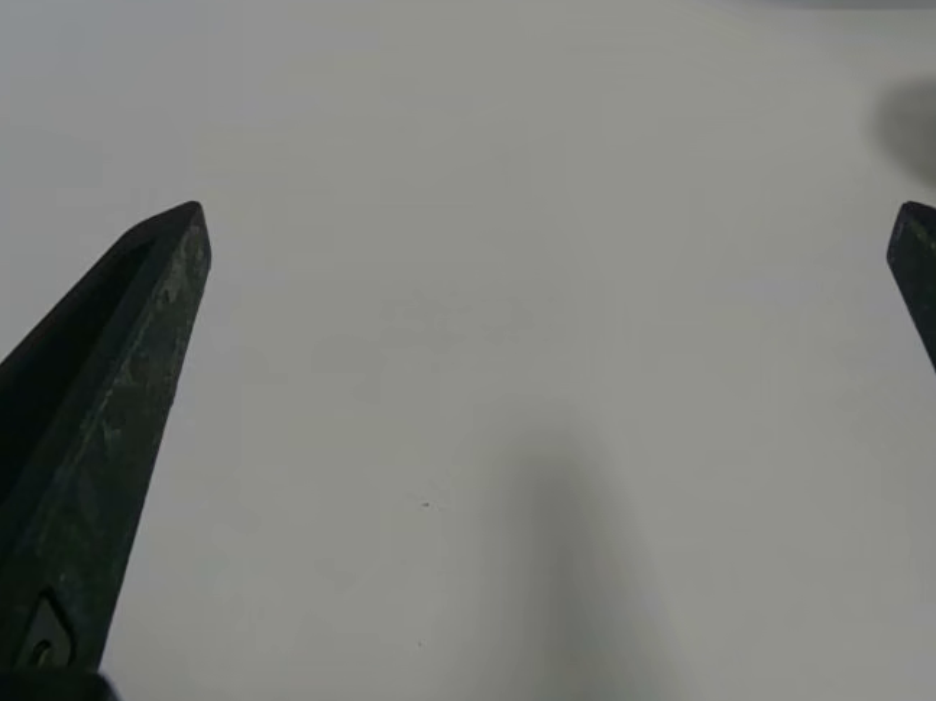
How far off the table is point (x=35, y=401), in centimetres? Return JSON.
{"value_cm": 10.3}
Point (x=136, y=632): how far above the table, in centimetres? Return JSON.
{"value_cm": 0.0}
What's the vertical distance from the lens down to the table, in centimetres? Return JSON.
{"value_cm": 17.3}
